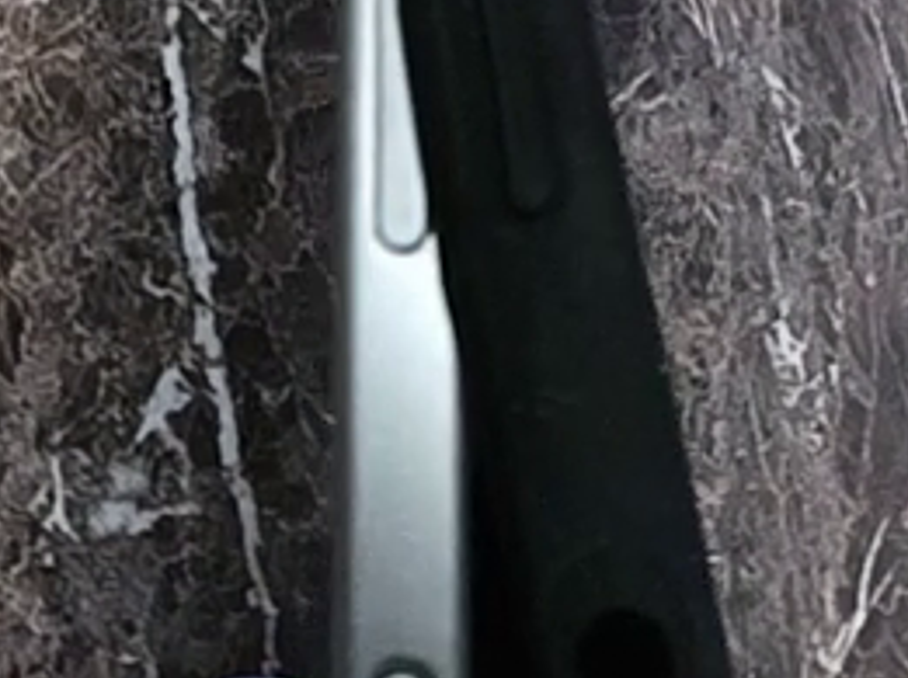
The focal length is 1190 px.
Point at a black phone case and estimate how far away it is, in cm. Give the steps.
Location: (614, 627)
Endpoints: (460, 349), (651, 311)
Size in pixels = √((651 − 460)² + (349 − 311)²) = 195 px
Actual size ≈ 1.1 cm
Depth = focal length × actual size ÷ size in pixels = 1190 × 1.1 ÷ 195 = 6.7 cm
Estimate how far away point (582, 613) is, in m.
0.063
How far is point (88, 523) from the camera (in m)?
0.253
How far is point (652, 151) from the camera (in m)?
0.409
